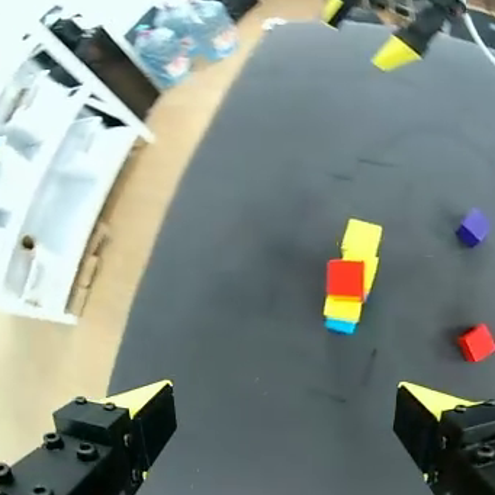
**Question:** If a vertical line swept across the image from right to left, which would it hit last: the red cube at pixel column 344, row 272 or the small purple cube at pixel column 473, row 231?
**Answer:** the red cube

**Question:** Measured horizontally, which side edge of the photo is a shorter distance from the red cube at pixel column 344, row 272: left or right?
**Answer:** right

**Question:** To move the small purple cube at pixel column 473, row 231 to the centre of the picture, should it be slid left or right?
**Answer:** left

